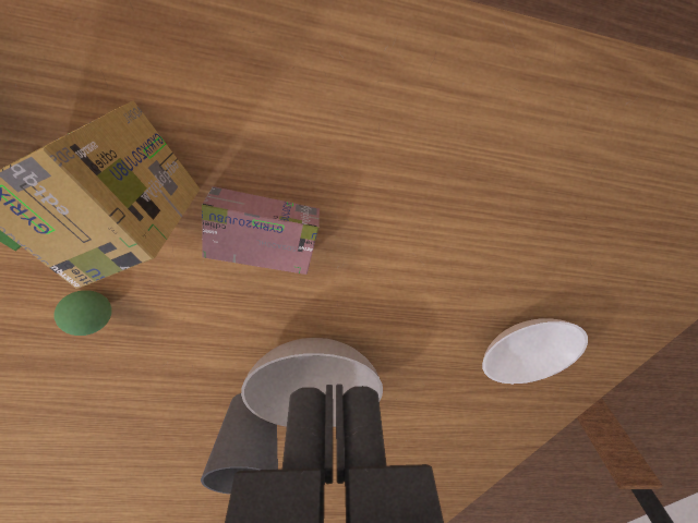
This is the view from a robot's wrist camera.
dist the box at 257,231 to the bowl at 302,373:
8.7 inches.
estimated depth of the bowl at 302,373:
15.6 inches.
farther of the ball at 83,313 and the cup at 240,447:
The cup.
the cup at 240,447 → the surface at 472,61 length:
16.2 inches.
the surface at 601,146 distance to camera:
9.6 inches.
